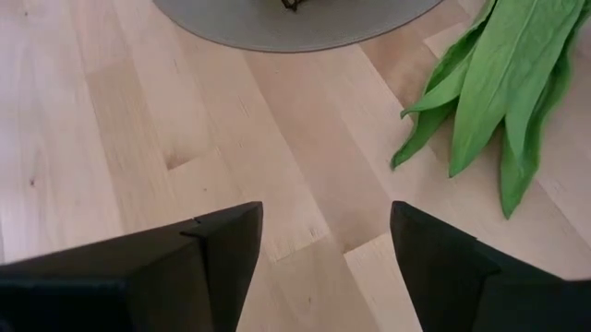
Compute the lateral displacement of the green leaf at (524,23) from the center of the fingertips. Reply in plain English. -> About 13.9 cm right.
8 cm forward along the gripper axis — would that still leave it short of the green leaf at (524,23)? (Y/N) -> Y
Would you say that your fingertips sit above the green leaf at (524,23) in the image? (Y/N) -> N.
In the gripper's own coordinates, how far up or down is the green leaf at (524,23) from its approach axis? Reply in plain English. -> 7.4 cm up in the wrist view.
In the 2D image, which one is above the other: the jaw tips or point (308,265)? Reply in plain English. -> The jaw tips appear above point (308,265) in the 2D image.
